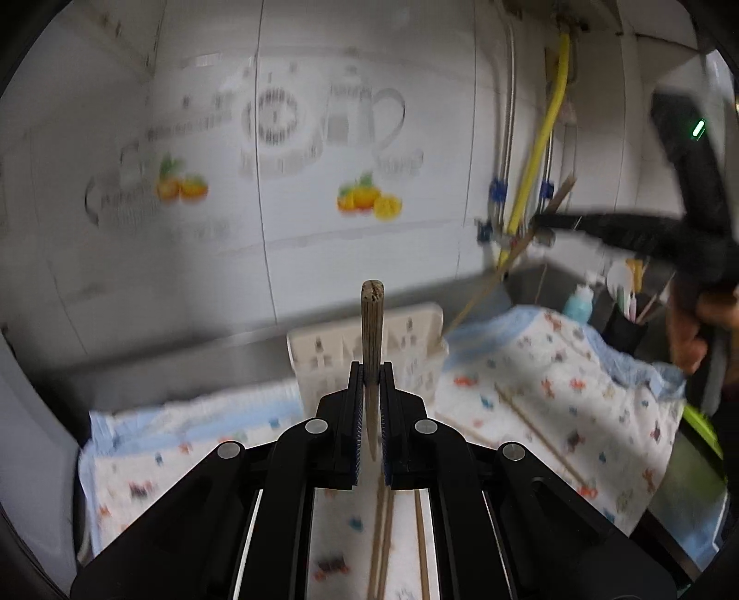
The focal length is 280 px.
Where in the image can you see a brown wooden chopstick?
(372, 319)

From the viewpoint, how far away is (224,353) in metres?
0.35

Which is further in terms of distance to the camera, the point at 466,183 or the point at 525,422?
the point at 466,183

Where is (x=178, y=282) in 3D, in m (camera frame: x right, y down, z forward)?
(-0.249, -0.020, 0.303)

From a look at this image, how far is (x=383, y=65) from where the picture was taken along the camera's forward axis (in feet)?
0.92

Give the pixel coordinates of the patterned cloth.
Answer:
[578, 369]

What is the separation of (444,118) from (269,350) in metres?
0.43

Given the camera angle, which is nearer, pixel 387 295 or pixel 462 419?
pixel 462 419

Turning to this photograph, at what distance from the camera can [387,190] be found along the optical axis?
380 mm

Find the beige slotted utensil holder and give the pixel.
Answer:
(416, 342)

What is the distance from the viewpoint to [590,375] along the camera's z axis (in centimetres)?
43.1

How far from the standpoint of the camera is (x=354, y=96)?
0.29 metres

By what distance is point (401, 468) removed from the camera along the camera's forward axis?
6.3 centimetres

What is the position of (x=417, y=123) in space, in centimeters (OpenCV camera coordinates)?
(6.4, -24.8, 34.4)

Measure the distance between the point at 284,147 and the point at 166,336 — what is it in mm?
300

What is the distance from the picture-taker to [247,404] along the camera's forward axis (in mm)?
372

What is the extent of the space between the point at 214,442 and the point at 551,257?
0.82 meters

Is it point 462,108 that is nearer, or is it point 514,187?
point 462,108

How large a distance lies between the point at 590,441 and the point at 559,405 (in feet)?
0.31

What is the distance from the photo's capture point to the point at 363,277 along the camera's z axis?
43.2 cm
